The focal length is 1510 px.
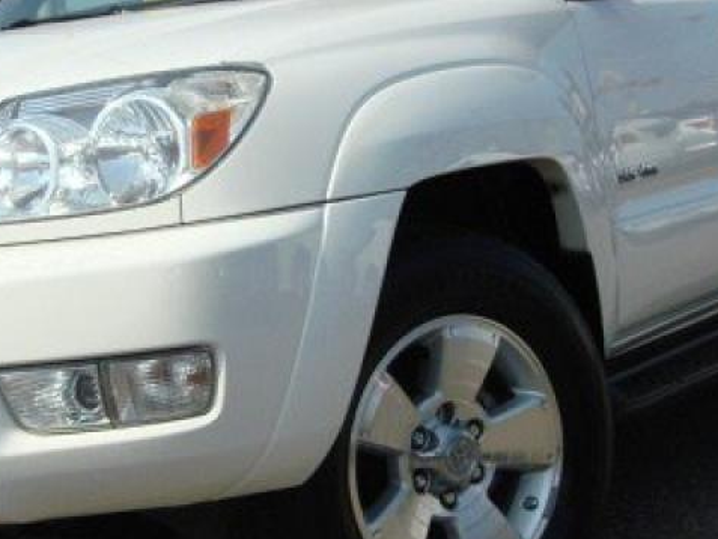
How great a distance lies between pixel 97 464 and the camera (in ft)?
8.04

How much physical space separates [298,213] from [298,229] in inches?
1.3

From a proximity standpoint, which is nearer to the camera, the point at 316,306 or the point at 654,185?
the point at 316,306

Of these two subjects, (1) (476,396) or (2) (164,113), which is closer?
(2) (164,113)

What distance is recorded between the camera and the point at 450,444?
9.53 feet

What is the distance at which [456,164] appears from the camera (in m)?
2.89

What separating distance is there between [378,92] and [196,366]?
65 centimetres

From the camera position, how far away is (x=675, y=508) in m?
4.03

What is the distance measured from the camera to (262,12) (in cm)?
302

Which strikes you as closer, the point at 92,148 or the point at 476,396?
the point at 92,148

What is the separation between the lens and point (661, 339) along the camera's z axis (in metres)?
3.85

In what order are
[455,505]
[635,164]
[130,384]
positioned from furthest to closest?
[635,164], [455,505], [130,384]

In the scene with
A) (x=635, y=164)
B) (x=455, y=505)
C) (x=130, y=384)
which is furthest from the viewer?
(x=635, y=164)

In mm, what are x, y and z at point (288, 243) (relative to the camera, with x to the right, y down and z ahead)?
(-118, -44, 2508)

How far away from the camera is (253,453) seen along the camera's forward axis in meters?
2.48

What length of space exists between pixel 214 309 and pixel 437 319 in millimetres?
578

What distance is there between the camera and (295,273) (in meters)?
2.52

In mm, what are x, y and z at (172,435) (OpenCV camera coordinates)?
(-303, 270, 2442)

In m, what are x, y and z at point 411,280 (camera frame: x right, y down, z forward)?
(0.10, 0.02, 2.79)

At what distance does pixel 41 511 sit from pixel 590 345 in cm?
121

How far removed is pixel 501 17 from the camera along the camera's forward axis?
3.17 meters

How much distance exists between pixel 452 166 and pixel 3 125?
0.85 meters

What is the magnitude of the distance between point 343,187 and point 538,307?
23.6 inches
